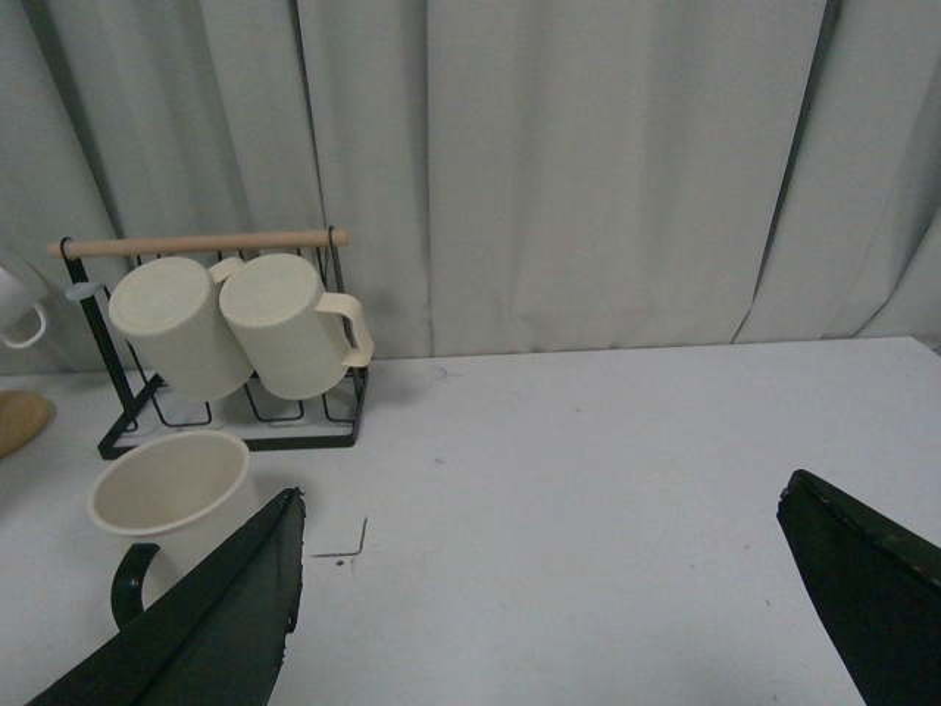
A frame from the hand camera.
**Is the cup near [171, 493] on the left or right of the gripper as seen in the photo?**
left

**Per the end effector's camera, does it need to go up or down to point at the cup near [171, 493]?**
down

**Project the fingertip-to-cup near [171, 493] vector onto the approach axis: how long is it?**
roughly 23.2 cm

